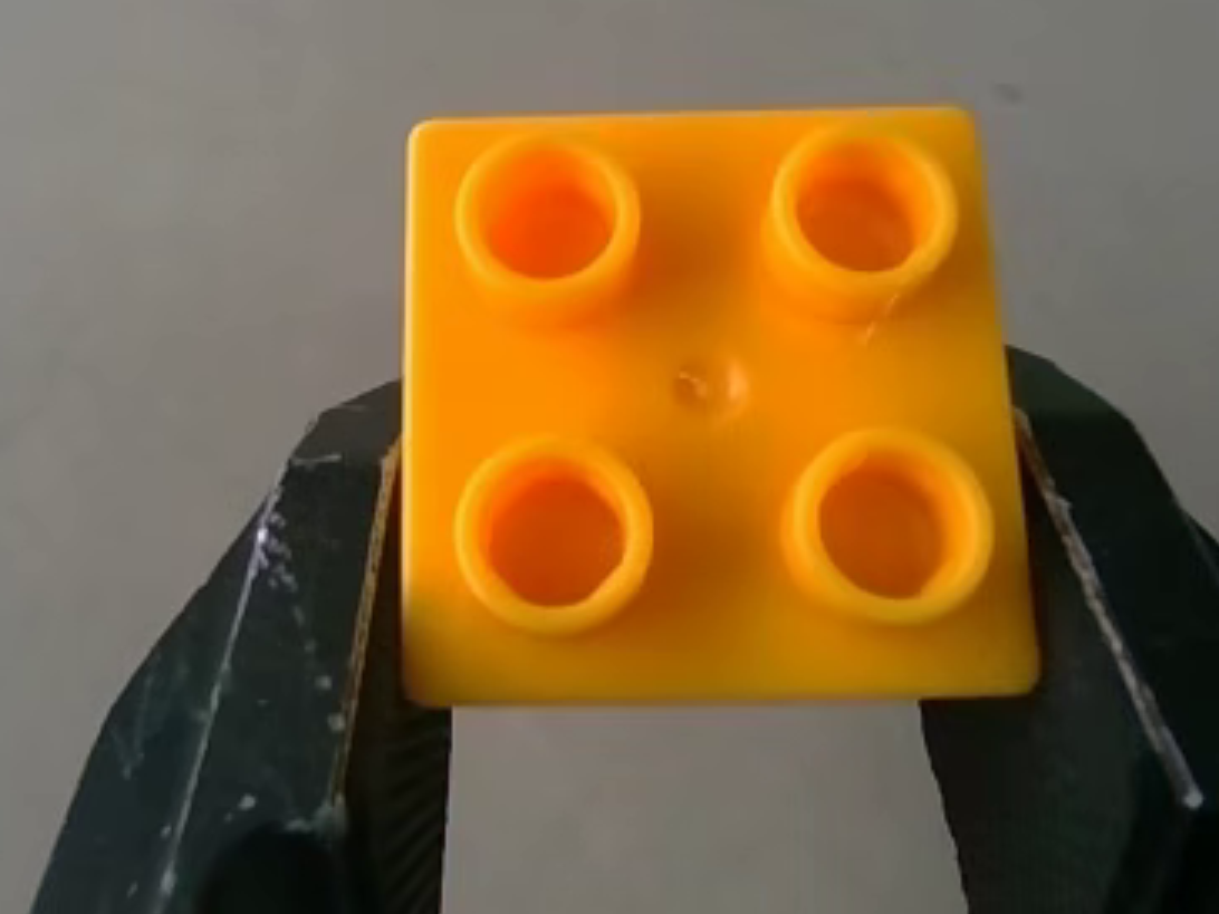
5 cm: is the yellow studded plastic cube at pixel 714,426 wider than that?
No.

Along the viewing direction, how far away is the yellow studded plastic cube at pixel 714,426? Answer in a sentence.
Relative to the camera, the yellow studded plastic cube at pixel 714,426 sits at a depth of 7.4 cm.

